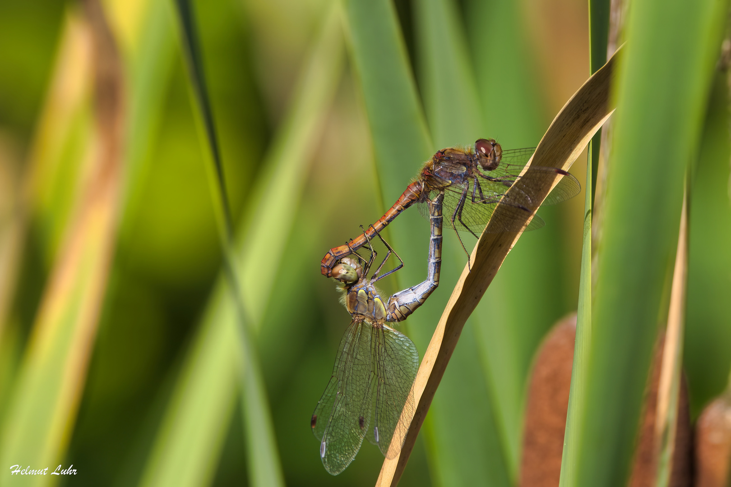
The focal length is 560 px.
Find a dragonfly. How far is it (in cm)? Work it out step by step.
Location: (373, 358)
Endpoints: (338, 472), (439, 194)
Span in pixels = √((439 − 338)² + (472 − 194)²) = 296 px
True span ≈ 5.4 cm
Depth = focal length × true span ÷ span in pixels = 560 × 5.4 ÷ 296 = 10.2 cm
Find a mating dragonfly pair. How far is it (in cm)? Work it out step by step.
Location: (369, 331)
Endpoints: (322, 463), (498, 144)
Span in pixels = √((498 − 322)² + (463 − 144)²) = 364 px
True span ≈ 6.5 cm
Depth = focal length × true span ÷ span in pixels = 560 × 6.5 ÷ 364 = 10.0 cm
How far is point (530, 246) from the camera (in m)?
0.119
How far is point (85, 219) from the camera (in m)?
0.101
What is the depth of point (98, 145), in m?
0.104
